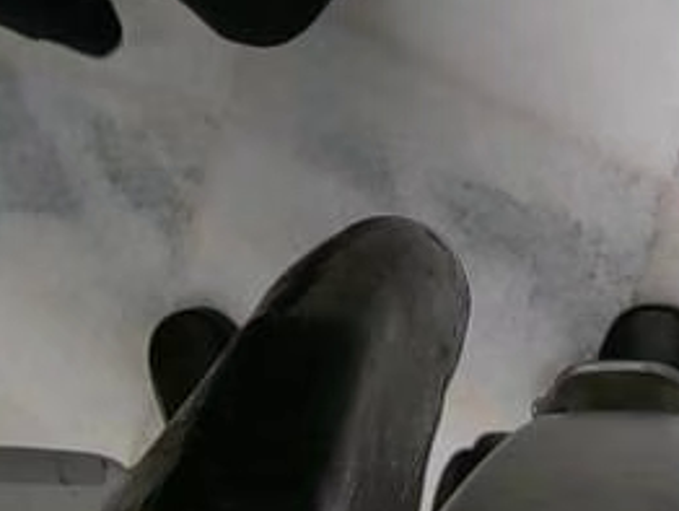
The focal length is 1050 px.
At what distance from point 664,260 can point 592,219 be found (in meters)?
0.05

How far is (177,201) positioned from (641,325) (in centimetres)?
30.2

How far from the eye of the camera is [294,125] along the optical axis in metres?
0.66

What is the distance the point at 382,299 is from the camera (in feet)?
0.27

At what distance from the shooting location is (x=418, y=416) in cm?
8.8

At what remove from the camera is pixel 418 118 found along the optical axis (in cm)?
63.5

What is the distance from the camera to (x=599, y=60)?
59.5 cm

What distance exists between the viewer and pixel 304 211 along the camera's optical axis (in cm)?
66.2

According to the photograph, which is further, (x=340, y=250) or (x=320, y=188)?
(x=320, y=188)

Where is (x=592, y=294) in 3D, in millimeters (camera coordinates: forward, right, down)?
(601, 148, 23)

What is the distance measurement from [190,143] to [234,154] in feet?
0.10

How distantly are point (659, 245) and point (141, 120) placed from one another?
33.7cm

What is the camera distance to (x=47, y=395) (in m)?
0.73

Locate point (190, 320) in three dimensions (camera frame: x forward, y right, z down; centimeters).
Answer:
(67.6, -8.8, 4.0)

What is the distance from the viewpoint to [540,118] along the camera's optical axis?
0.61 m

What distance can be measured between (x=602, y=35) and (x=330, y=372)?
56.1 centimetres

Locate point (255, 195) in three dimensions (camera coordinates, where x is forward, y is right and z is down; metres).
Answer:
(0.673, -0.049, -0.037)

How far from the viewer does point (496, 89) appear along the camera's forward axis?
61.7 cm

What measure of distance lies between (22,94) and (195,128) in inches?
4.91
